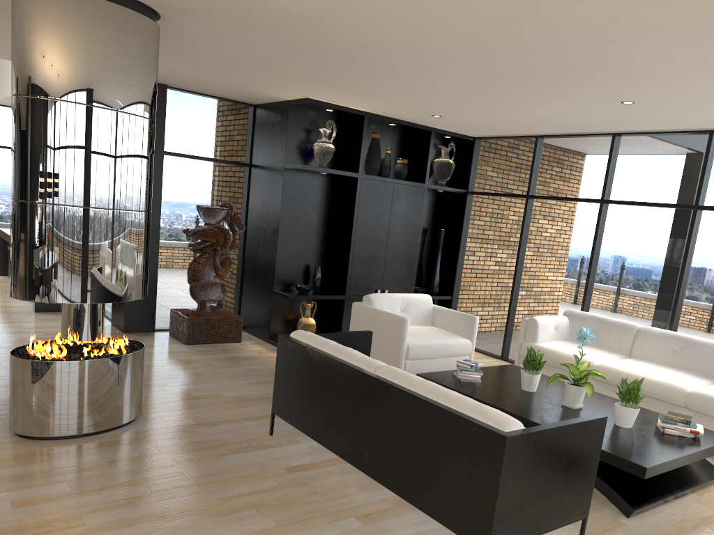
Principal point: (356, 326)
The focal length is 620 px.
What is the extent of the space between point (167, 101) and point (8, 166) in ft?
19.3

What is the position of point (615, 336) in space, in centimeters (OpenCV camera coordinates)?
(259, 10, 617)

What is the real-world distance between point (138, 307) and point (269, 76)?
3002mm

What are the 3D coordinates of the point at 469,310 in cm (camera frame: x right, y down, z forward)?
(150, -22, 822)

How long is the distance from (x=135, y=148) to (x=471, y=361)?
10.0 feet

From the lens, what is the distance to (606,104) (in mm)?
5136

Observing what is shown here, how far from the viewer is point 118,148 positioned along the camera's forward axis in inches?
149

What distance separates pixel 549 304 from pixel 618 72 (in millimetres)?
3481

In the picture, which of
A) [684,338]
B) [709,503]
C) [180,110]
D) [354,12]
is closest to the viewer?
[354,12]

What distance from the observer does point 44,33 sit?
11.2 feet

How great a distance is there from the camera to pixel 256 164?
7347 mm

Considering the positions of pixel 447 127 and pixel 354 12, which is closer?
pixel 354 12

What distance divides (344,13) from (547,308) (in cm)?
467

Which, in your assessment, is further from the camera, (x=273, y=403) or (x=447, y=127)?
(x=447, y=127)

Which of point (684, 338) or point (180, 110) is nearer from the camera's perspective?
point (684, 338)

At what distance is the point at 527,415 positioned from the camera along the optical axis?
14.4 ft

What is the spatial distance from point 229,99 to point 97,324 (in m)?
4.03

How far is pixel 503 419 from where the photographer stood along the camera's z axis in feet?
9.33

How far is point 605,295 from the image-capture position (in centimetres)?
666

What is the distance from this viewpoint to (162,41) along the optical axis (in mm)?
4671

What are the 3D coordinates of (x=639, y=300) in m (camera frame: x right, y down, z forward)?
(2.92, -0.27, 6.36)

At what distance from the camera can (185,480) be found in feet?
11.8

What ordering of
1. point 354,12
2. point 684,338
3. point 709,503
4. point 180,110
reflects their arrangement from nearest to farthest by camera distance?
point 354,12 < point 709,503 < point 684,338 < point 180,110
